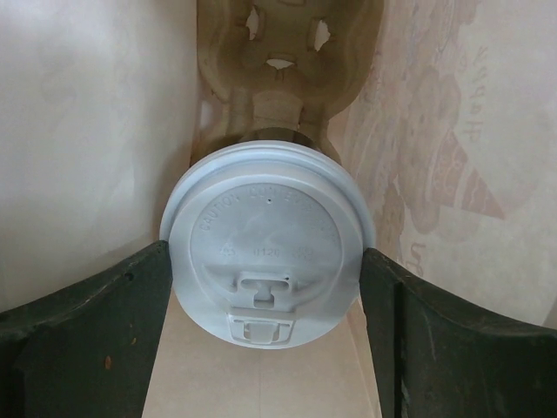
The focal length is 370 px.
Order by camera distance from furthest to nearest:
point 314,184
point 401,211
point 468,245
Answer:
point 401,211
point 468,245
point 314,184

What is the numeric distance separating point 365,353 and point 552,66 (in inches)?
6.13

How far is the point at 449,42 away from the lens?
16.5 cm

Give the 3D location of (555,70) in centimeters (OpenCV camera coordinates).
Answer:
(10.5, -5.2, 14.0)

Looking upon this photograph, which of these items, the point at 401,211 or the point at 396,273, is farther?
the point at 401,211

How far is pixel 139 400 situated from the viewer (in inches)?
4.53

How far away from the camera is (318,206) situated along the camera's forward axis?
13.4 cm

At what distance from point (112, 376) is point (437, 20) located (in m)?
0.186

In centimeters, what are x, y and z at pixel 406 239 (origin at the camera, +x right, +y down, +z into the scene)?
(7.1, 1.7, 20.7)

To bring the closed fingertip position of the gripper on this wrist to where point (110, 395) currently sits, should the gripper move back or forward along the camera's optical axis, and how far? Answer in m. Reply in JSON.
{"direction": "back", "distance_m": 0.054}

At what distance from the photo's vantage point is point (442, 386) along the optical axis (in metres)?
0.071

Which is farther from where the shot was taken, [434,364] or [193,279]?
[193,279]

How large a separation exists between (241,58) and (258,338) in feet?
0.372

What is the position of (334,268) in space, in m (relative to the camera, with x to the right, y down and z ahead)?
(0.021, 0.023, 0.142)

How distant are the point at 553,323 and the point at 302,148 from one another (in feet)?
0.399

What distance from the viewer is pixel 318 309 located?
148 mm

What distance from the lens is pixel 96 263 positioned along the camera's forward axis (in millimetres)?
128

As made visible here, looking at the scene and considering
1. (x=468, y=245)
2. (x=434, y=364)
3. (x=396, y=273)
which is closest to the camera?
(x=434, y=364)

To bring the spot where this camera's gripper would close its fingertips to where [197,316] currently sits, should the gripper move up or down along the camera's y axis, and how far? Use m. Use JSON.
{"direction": "down", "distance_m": 0.026}

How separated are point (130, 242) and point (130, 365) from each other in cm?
5.0

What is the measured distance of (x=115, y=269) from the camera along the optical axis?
11.2 centimetres

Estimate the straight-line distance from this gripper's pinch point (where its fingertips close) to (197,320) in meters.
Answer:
0.039

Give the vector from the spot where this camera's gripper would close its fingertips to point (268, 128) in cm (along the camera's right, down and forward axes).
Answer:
(0.1, -5.2, 1.3)

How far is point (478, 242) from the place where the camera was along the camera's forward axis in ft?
0.571

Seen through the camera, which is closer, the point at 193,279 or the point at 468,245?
the point at 193,279

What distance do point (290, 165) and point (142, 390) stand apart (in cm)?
8.8

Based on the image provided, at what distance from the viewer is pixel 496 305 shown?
168mm
